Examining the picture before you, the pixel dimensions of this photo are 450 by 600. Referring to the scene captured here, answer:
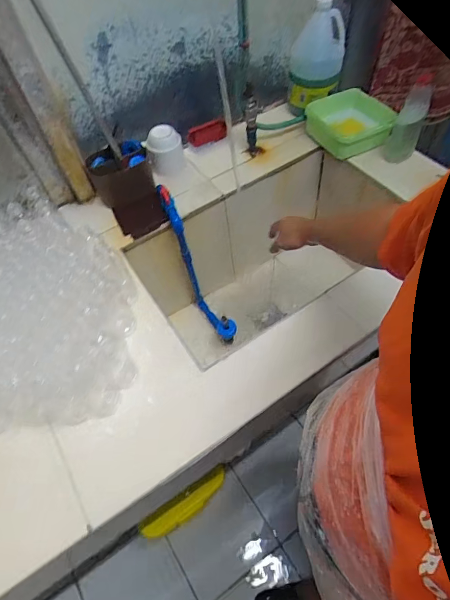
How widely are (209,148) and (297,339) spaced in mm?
745

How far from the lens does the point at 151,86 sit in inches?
41.07

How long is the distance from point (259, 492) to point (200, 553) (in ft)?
0.982

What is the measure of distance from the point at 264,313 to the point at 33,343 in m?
0.820

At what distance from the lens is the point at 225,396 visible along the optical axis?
2.468ft

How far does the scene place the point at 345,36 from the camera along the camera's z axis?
1169 mm

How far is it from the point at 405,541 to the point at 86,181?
106.7cm

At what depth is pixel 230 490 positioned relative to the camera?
143.5cm

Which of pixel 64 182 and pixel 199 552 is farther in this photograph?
pixel 199 552

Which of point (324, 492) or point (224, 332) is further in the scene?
point (224, 332)

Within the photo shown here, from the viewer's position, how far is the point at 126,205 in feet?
3.530

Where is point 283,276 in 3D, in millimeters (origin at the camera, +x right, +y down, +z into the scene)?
(215, -85, 1368)

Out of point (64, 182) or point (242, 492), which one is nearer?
point (64, 182)

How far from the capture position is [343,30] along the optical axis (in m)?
1.154

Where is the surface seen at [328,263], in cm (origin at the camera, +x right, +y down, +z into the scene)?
(37.3, -13.3, 134.8)

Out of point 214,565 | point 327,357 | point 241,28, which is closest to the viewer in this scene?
point 327,357

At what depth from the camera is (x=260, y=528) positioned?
4.583ft

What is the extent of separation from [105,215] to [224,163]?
16.51 inches

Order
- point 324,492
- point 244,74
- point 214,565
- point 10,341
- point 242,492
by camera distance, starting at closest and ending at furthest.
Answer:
point 324,492
point 10,341
point 244,74
point 214,565
point 242,492

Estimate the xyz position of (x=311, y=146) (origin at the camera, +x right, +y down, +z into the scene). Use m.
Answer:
(0.268, -0.475, 1.163)

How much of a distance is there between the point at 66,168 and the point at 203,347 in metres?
0.652

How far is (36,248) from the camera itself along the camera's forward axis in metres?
0.767

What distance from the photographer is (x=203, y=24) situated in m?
0.998
